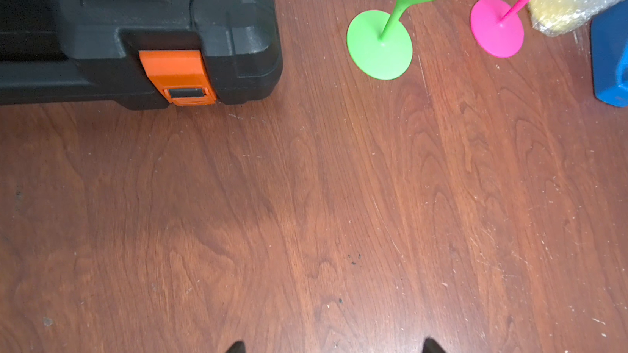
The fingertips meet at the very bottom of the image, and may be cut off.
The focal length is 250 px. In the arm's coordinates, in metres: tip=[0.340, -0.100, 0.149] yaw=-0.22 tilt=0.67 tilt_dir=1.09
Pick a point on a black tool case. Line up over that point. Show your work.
Black tool case: pixel (67, 24)
Spot straight below the gripper: (306, 289)
Offset right in the image ≈ -0.143 m
Offset up in the image ≈ 0.149 m
Image right, in the arm's axes = (cos(yaw), sin(yaw)) = (cos(-0.22), sin(-0.22)) = (0.976, -0.218)
Image up, in the arm's axes = (-sin(yaw), cos(yaw)) = (0.218, 0.976)
Move = offset right * image right + offset up * image up = -0.143 * (0.976, -0.218) + 0.149 * (0.218, 0.976) = (-0.107, 0.177) m
Target = tip + move = (0.340, -0.100) + (-0.107, 0.177) = (0.233, 0.077) m
Length of the move = sqrt((-0.107)^2 + 0.177^2) = 0.207 m
Already lined up (within 0.02 m)? 0.207 >= 0.02, so no
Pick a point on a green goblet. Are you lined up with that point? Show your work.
Green goblet: pixel (378, 37)
Spot straight below the gripper: (306, 289)
Offset right in the image ≈ 0.071 m
Offset up in the image ≈ 0.240 m
Image right, in the arm's axes = (cos(yaw), sin(yaw)) = (cos(-0.22), sin(-0.22)) = (0.976, -0.218)
Image up, in the arm's axes = (-sin(yaw), cos(yaw)) = (0.218, 0.976)
Move = offset right * image right + offset up * image up = 0.071 * (0.976, -0.218) + 0.240 * (0.218, 0.976) = (0.122, 0.219) m
Target = tip + move = (0.340, -0.100) + (0.122, 0.219) = (0.462, 0.119) m
Length of the move = sqrt(0.122^2 + 0.219^2) = 0.251 m
Lined up (within 0.02 m)? 0.251 >= 0.02, so no
